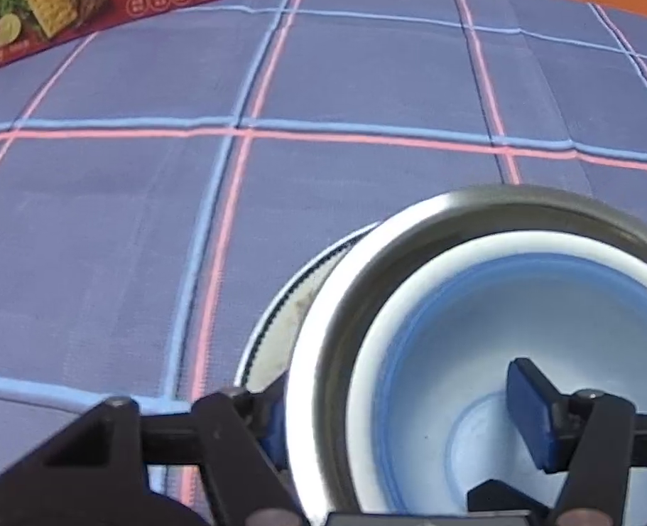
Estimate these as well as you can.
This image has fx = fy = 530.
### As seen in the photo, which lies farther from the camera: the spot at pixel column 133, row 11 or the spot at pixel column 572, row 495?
The spot at pixel column 133, row 11.

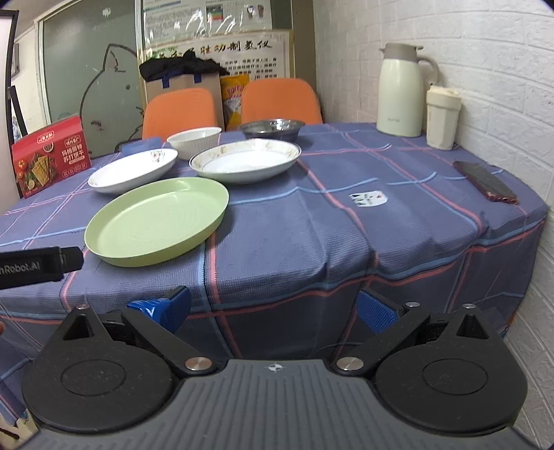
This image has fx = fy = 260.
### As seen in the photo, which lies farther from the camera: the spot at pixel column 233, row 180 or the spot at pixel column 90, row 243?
The spot at pixel column 233, row 180.

